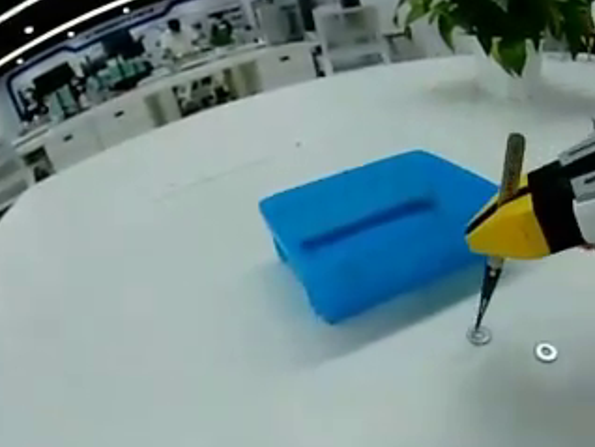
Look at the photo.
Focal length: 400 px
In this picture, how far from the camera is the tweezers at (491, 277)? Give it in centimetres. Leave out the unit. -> 20.0
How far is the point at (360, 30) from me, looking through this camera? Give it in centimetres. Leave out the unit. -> 263.7
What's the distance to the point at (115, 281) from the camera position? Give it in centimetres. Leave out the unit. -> 37.6
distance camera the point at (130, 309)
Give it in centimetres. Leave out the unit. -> 32.6
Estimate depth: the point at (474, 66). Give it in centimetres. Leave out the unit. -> 97.2
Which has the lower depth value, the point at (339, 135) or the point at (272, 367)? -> point at (272, 367)
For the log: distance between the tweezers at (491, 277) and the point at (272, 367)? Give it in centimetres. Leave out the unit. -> 14.5
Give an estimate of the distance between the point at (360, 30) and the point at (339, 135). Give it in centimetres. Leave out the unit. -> 244.3
